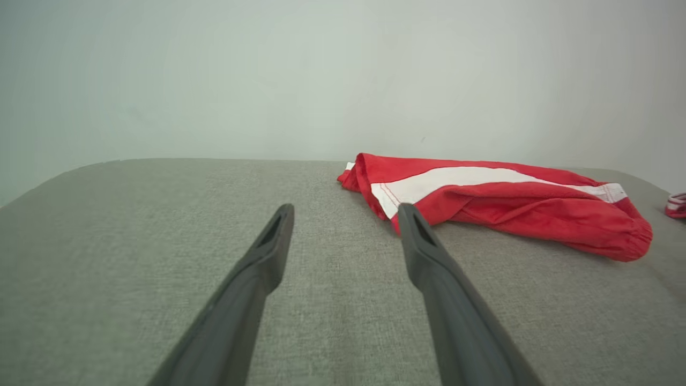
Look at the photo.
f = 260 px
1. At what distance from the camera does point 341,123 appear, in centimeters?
Roughly 52.3 cm
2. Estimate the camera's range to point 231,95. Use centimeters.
Roughly 47.1 cm
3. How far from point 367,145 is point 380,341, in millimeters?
Roughly 448 mm
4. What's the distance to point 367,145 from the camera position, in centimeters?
Roughly 55.2 cm
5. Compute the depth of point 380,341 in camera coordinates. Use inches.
Roughly 6.4 in
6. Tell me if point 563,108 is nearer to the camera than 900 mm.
Yes
